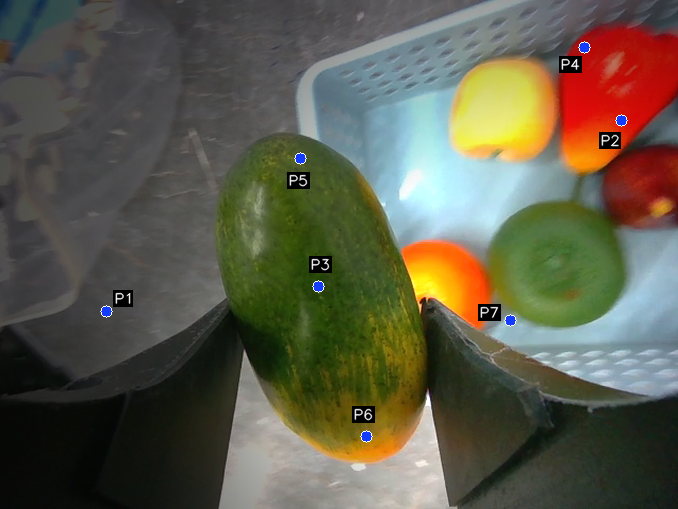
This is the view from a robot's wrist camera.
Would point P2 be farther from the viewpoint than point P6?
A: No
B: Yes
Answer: B
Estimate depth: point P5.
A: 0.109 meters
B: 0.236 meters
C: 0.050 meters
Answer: A
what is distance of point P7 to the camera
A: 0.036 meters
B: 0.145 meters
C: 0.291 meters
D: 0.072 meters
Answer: C
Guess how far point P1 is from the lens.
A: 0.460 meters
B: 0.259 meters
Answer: A
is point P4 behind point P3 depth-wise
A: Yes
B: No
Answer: A
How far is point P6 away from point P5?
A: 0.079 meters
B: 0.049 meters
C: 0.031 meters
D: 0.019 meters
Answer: A
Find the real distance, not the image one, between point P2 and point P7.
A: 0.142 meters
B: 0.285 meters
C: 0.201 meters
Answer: A
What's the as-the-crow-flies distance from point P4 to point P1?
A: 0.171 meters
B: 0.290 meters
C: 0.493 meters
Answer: C
